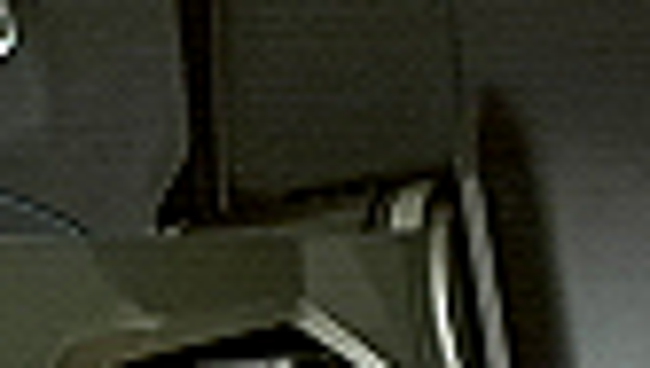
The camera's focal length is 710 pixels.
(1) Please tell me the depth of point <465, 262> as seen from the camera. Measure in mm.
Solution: It's roughly 347 millimeters from the lens.
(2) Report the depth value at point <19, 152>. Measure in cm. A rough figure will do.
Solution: I'd say 56 centimeters.
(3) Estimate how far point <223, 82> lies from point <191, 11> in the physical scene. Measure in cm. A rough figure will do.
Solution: Looks like 5 centimeters.
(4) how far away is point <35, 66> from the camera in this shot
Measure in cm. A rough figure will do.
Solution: Roughly 55 centimeters.
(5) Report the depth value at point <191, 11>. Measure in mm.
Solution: Roughly 509 millimeters.
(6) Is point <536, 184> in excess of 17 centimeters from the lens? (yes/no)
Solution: yes
